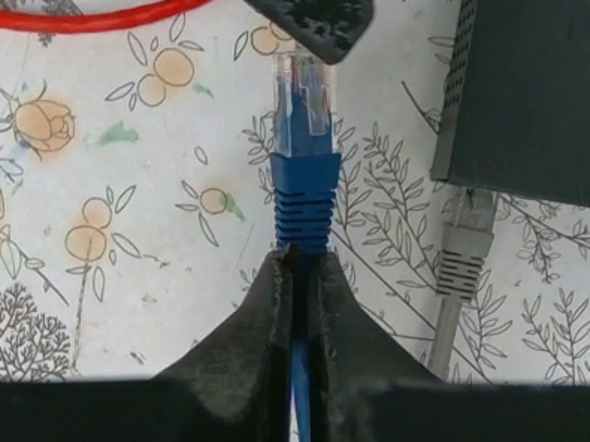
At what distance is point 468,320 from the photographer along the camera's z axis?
0.669 ft

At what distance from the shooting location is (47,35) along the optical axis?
0.199 meters

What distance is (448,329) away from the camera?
19.4 cm

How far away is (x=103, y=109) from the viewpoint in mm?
200

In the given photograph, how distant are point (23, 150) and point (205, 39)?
6.6 centimetres

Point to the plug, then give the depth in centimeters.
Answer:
[305,114], 13.1 centimeters

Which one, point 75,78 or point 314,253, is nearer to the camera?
point 314,253

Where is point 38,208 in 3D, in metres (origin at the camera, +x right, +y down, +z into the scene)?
(-0.080, -0.004, 0.202)

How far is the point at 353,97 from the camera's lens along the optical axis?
0.654ft

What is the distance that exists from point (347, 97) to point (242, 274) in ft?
0.209

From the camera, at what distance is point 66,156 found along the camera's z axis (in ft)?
0.660

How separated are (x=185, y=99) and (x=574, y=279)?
134 millimetres

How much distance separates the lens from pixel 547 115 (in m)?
0.174

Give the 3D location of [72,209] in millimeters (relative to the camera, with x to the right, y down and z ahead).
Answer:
(-69, -4, 202)

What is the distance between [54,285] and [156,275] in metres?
0.032

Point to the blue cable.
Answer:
(302,377)

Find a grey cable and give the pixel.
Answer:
(460, 248)

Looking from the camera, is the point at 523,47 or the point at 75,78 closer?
the point at 523,47

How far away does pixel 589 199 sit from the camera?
0.176 metres

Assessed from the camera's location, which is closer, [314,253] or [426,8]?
[314,253]
